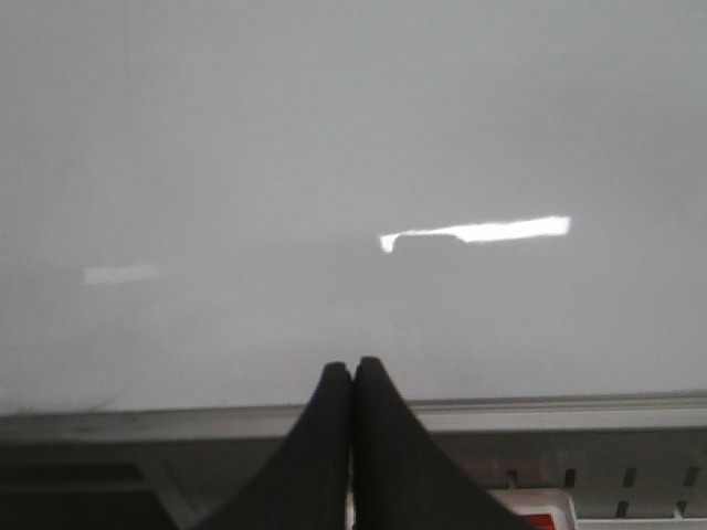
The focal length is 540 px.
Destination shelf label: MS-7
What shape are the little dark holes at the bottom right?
Narrow upright slots
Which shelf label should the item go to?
It should go to the shelf labelled MS-7.
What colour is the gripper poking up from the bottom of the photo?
Black
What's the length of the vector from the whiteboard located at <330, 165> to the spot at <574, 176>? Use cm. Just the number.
12.9
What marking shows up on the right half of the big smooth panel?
A bright white streak of reflected light
